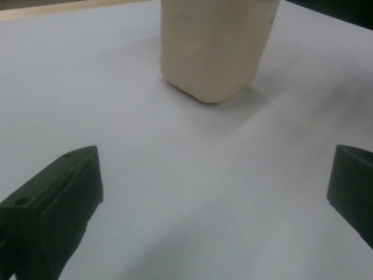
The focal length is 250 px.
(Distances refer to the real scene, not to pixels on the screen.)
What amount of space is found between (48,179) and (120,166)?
0.374 feet

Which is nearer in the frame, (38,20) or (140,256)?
(140,256)

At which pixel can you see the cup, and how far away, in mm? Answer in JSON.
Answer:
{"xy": [214, 47], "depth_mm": 197}

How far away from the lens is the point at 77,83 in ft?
0.809

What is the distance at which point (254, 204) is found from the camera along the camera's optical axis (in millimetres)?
171

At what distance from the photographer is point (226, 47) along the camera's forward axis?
19.6 centimetres

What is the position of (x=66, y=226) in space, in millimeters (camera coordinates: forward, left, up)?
(69, 33, -24)

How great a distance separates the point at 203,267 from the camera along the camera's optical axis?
0.139m

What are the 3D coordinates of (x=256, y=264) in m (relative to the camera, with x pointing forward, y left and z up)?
(0.143, -0.040, -0.071)

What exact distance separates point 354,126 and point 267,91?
0.301 feet

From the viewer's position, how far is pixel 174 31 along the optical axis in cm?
21.0

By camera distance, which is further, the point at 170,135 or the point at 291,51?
the point at 291,51

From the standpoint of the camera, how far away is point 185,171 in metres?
0.184

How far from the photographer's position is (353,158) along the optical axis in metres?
0.081

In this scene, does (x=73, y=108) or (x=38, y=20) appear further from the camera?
(x=38, y=20)

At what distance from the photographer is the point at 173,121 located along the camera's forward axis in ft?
0.726

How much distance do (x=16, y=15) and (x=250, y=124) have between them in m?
0.396

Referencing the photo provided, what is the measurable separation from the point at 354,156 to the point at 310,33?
1.360ft
